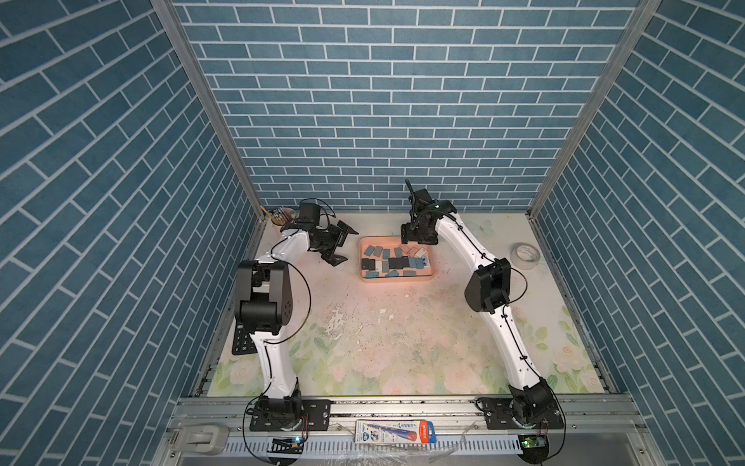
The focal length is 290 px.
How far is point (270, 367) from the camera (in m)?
0.599
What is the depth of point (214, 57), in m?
0.810
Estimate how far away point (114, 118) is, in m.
0.593
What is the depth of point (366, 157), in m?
1.063
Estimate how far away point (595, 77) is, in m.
0.855
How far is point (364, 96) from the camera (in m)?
0.894
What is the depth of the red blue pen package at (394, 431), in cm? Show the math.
Edge pixels: (354, 431), (435, 431)
Real size ≈ 20.8 cm
Apparent size = 435 - 354 = 81 px
Depth = focal length × real size / apparent size = 290 × 20.8 / 81 = 74.5 cm
